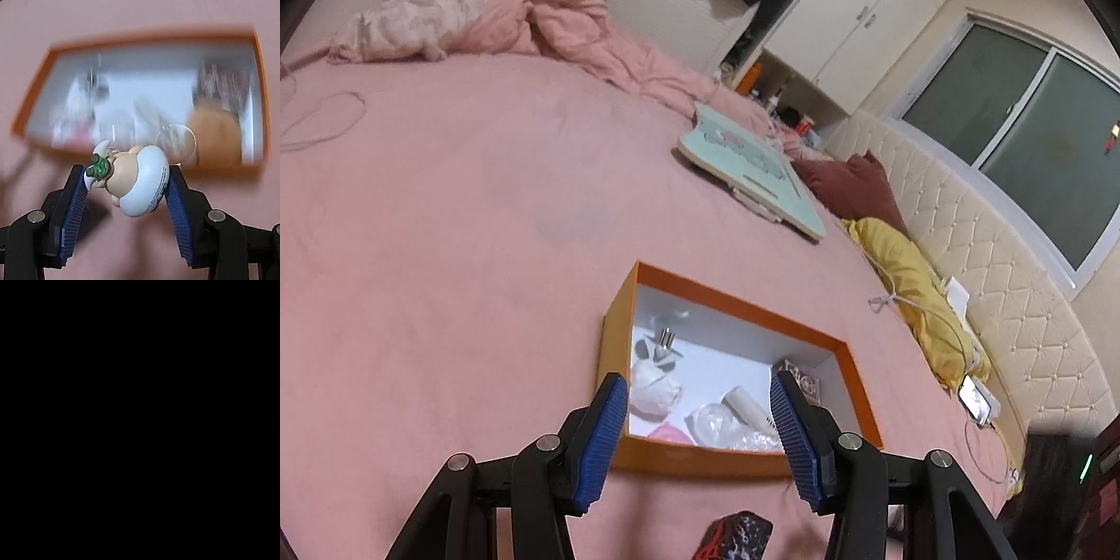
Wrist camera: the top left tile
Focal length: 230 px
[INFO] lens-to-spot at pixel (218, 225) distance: 3 inches
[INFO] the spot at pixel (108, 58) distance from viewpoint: 10 inches
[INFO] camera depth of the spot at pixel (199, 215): 3 inches
